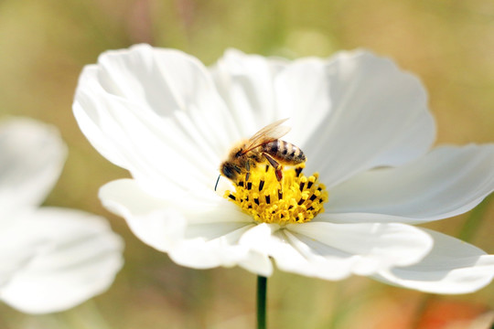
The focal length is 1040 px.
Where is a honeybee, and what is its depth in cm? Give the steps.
Position in the image: (263, 153)
Opposite edges: (220, 166), (296, 146)
Span in the image = √((296 - 220)² + (166 - 146)²) = 79 px
Real span ≈ 1.2 cm
Distance from the camera = focal length × real span / span in the image = 1040 × 1.2 / 79 = 15.8 cm
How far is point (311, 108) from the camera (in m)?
0.175
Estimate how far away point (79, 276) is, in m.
0.142
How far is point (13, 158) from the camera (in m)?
0.161
